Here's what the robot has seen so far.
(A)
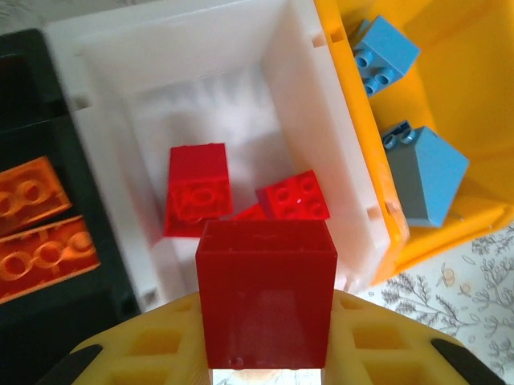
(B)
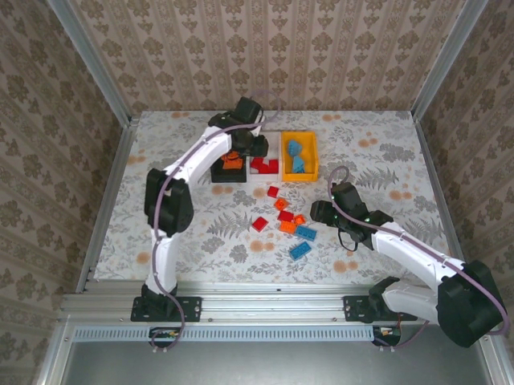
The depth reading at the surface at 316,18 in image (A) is 15.2 cm.
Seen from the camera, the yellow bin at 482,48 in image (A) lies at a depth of 19.2 cm.
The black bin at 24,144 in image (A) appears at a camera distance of 19.4 cm.
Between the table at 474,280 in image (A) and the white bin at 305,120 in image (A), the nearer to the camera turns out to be the white bin.
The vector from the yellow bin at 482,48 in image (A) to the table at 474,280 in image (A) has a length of 17.8 cm.
